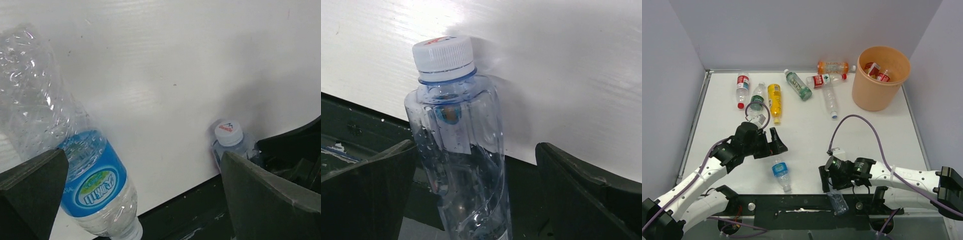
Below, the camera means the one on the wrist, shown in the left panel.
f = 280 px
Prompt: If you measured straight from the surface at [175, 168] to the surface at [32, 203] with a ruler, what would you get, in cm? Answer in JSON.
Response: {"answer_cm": 25}

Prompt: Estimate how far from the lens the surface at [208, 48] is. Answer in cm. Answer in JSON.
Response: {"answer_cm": 34}

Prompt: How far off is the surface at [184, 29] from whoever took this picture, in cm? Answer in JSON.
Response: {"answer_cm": 31}

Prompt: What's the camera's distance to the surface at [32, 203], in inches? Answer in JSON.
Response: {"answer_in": 4}

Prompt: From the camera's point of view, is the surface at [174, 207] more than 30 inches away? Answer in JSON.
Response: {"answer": false}

